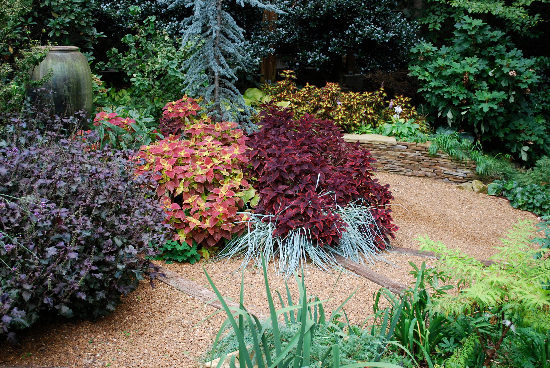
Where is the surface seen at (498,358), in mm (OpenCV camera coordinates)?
(1009, 788, 1849)

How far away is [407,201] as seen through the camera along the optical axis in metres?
5.06

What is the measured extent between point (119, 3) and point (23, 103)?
3289 millimetres

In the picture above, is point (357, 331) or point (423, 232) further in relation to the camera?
point (423, 232)

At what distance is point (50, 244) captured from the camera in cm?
194

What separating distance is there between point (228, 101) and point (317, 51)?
102 inches

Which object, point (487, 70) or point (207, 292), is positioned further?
point (487, 70)

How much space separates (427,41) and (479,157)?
8.86 feet

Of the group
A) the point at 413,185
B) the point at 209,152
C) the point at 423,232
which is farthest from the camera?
the point at 413,185

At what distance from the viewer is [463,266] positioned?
1856 mm

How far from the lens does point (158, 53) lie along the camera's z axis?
5012 mm

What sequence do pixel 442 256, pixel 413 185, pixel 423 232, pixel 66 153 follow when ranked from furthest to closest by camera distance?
pixel 413 185 > pixel 423 232 > pixel 66 153 > pixel 442 256

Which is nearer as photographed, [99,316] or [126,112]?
[99,316]

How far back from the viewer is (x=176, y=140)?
3461mm

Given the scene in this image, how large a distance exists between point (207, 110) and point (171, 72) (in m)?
0.93

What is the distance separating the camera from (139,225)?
2.35m

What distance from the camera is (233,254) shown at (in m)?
3.28

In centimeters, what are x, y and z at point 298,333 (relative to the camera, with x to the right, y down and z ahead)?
(9, 56, 152)

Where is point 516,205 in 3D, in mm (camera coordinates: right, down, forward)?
(3125, 282, 5289)

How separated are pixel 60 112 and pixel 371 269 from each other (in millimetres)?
3586

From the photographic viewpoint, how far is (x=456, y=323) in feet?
6.09

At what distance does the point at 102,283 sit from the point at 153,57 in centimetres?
376

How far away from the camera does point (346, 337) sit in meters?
1.73
